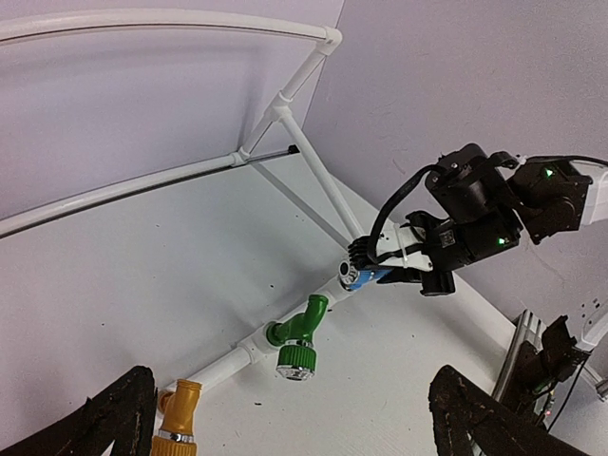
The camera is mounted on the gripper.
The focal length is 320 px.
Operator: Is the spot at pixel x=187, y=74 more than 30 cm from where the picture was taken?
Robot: Yes
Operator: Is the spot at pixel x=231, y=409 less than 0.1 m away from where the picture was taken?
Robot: No
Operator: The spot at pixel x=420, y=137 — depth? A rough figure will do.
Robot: Roughly 66 cm
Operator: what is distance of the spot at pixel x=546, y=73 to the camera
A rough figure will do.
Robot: Roughly 43 cm
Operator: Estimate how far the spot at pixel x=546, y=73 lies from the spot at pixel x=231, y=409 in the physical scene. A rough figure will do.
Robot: Roughly 74 cm
